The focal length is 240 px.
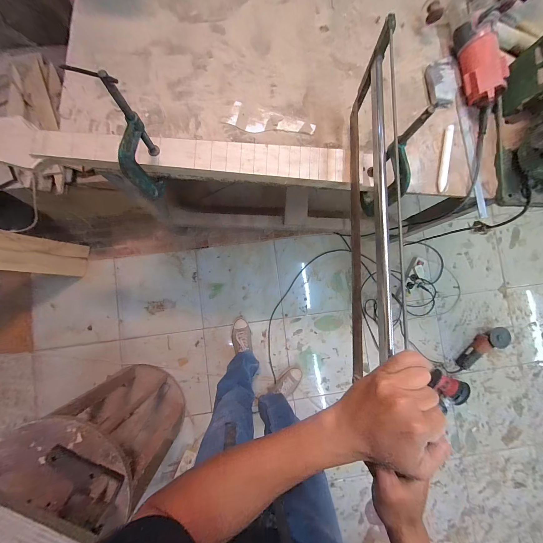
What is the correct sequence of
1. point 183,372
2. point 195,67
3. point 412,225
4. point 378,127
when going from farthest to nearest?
point 183,372, point 412,225, point 195,67, point 378,127

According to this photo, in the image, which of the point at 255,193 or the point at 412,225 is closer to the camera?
the point at 412,225

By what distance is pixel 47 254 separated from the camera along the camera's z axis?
1.05m

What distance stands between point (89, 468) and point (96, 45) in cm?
103.8

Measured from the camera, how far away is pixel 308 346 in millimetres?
1197

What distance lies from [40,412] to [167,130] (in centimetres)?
141.3

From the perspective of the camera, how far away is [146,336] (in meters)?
1.16

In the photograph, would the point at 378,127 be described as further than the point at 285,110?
No

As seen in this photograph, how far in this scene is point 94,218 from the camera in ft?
3.78

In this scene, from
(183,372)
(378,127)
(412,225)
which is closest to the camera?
(378,127)

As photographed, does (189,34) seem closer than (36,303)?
Yes

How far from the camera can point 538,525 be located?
1.16 meters

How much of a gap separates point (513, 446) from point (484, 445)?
5.72 inches

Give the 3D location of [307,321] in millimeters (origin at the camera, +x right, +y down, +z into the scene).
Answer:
(180, 254, 1205)

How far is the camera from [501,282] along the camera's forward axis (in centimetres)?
124.4

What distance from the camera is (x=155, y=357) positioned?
115.5 centimetres

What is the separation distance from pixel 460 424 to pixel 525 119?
4.359 ft

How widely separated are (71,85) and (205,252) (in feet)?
2.54

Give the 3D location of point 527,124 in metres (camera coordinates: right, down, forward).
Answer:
(0.529, -0.304, 0.495)

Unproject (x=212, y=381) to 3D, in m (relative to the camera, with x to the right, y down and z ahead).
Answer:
(-0.283, 0.528, 1.151)

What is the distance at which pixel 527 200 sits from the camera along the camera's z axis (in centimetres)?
51.6

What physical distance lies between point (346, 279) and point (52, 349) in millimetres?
1467

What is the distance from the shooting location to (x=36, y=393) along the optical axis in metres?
1.12
